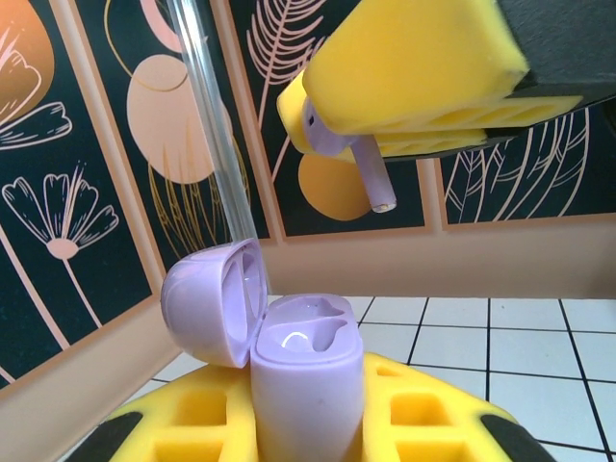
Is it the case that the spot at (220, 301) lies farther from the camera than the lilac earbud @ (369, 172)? No
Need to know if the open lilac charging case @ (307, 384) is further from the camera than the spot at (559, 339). No
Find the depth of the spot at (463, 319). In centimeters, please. 59.5 cm
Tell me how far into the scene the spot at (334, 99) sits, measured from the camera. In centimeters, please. 7.5 cm
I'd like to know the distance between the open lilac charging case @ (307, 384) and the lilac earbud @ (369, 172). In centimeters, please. 5.1 cm
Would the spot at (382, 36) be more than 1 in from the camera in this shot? Yes
